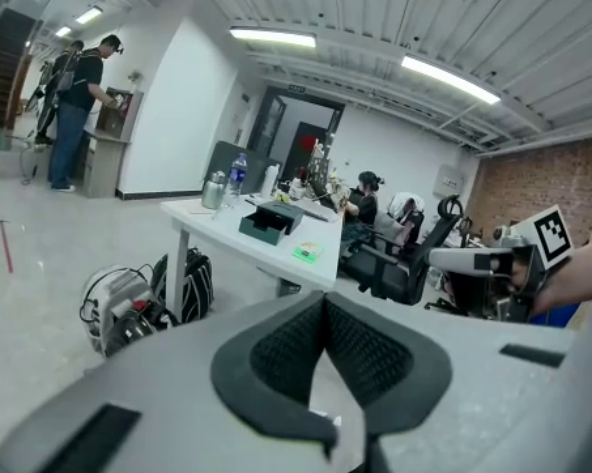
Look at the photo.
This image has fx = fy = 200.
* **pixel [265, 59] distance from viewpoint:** 8.7 ft
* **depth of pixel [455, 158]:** 10.4 ft
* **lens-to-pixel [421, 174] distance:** 11.3 ft
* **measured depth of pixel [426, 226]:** 11.9 ft
